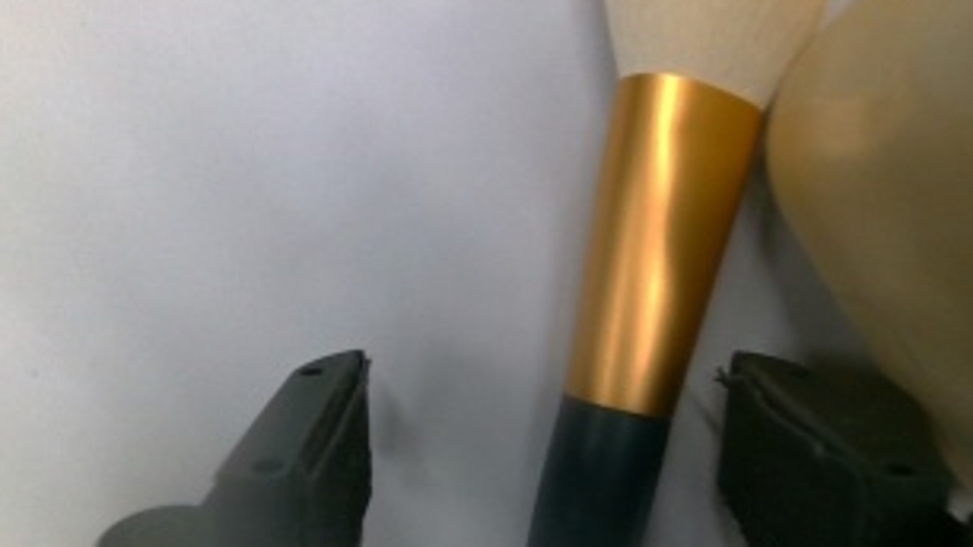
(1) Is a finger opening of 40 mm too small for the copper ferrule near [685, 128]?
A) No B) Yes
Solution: A
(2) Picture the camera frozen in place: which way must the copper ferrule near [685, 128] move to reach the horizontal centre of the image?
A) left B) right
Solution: A
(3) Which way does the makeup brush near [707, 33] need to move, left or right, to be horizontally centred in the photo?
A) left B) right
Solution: A
